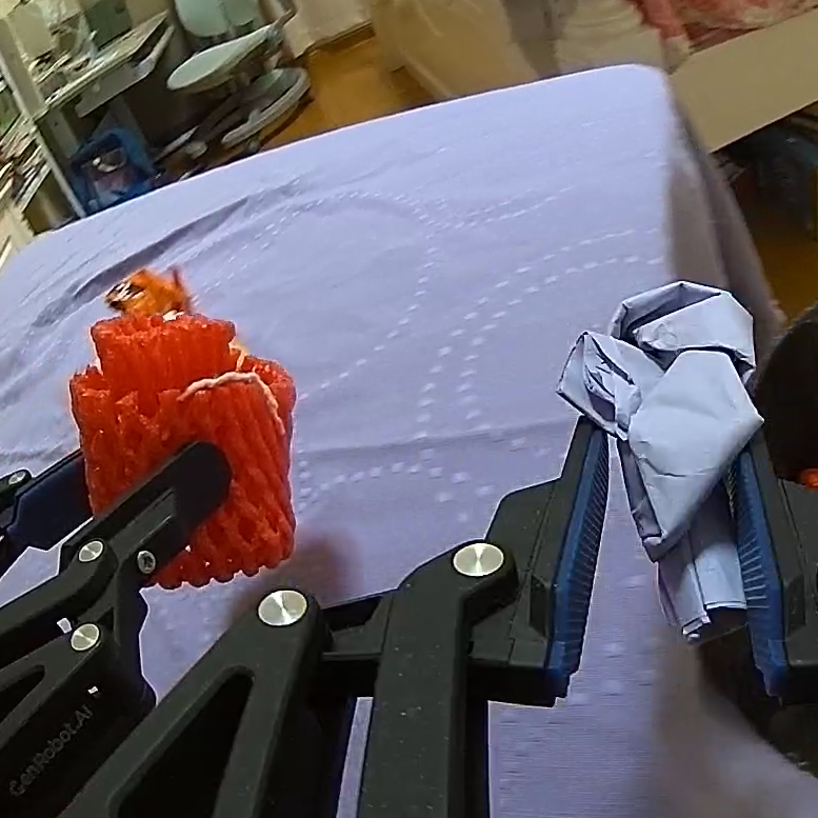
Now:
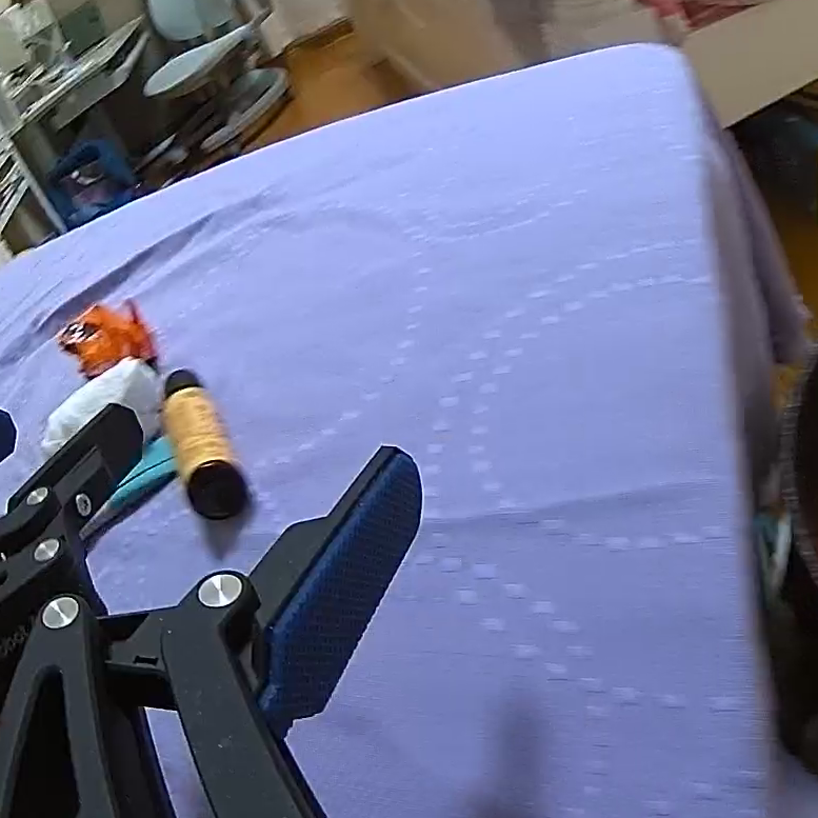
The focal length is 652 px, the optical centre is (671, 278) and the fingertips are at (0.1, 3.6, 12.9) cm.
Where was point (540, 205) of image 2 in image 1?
[533, 199]
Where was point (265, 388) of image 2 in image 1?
[294, 342]
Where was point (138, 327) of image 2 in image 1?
[180, 290]
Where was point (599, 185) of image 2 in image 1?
[585, 182]
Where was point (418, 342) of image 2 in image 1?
[423, 306]
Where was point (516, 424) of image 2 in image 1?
[497, 369]
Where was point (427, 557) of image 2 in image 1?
[416, 468]
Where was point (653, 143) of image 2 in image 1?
[631, 150]
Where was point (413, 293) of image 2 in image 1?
[422, 267]
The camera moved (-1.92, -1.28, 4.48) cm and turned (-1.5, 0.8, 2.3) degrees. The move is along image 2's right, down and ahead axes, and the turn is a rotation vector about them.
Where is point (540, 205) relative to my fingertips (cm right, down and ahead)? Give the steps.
In image 1: (533, 199)
Lens distortion: too large to triangulate
Depth ~ 24.5 cm
Right of the camera = (x - centre x) * depth / focal length = (540 - 671) * 24.5 / 652 = -4.9 cm
Down from the camera = (y - centre y) * depth / focal length = (205 - 278) * 24.5 / 652 = -2.7 cm
Offset = (right, down, depth) - fingertips = (-4.9, -2.7, 24.5) - (0.1, 3.6, 12.9) = (-5.0, -6.3, 11.6) cm
Would the fingertips close on that exact spot? no
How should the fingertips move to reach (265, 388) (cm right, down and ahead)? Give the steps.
In image 1: (294, 342)
Lens distortion: too large to triangulate
Depth ~ 20.6 cm
Right of the camera ~ -15.1 cm
Down from the camera ~ 4.1 cm
Offset = (right, down, depth) - fingertips = (-15.1, 4.1, 20.6) - (0.1, 3.6, 12.9) = (-15.2, 0.5, 7.7) cm
Would the fingertips close on that exact spot? no
